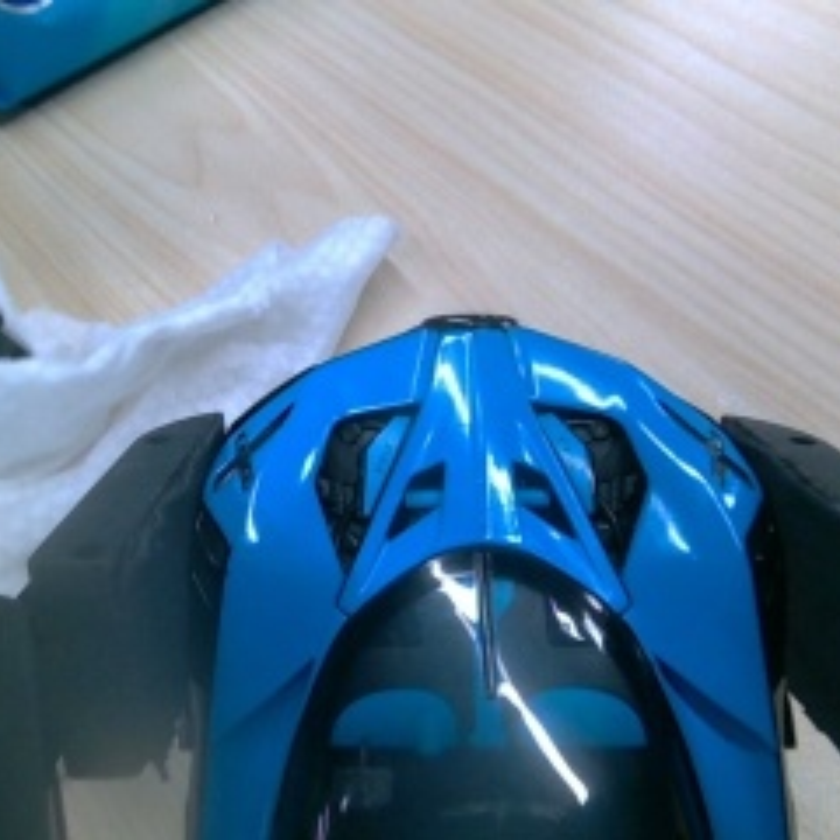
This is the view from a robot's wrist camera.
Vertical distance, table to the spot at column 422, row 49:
0 centimetres
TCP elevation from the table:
4 centimetres
